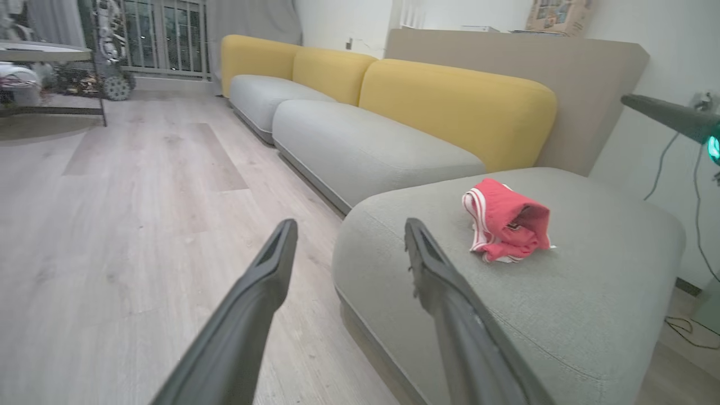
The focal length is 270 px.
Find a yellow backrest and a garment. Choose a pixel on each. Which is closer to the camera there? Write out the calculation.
Yellow backrest: at (488, 111), depth ≈ 119.8 cm
Garment: at (511, 217), depth ≈ 44.1 cm
Comparison: 44.1 < 119.8
Closer: garment
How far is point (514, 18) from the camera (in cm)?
162.8
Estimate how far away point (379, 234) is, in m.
0.564
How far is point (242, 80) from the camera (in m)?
2.294
